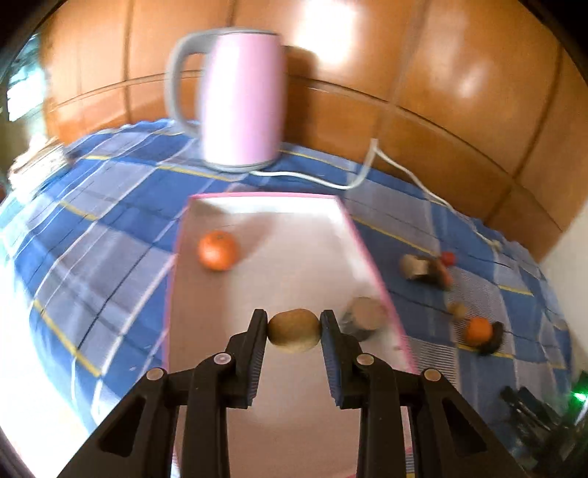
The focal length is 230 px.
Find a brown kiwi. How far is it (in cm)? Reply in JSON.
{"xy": [293, 331], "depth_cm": 10.2}
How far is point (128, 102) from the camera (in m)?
0.458
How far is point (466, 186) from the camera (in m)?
0.417
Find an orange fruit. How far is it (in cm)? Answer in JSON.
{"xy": [218, 250], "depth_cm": 19.9}
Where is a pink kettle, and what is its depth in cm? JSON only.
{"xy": [241, 99], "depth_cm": 26.2}
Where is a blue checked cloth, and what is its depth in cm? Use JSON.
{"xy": [110, 206], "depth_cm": 26.2}
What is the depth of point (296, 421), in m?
0.139
